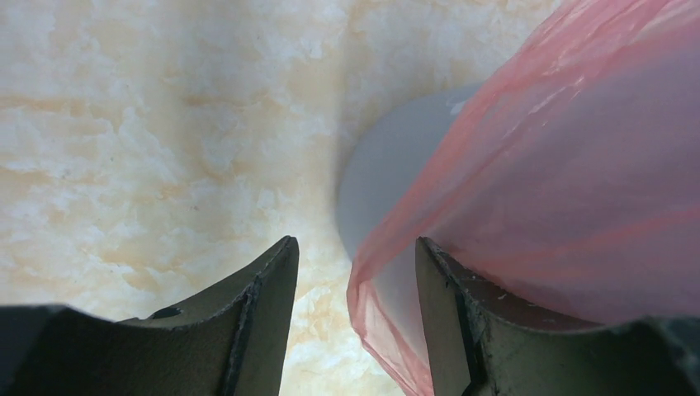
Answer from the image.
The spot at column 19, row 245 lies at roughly 24.7 cm from the camera.
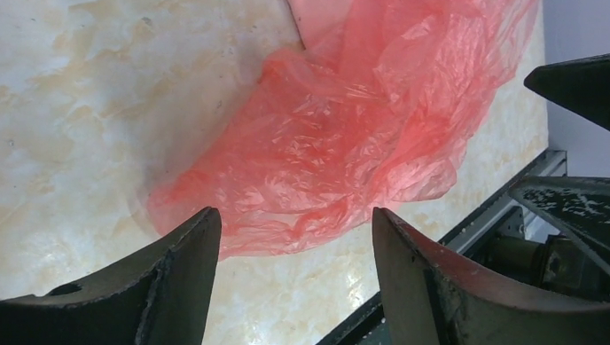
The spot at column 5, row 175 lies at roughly 19.2 cm from the camera.
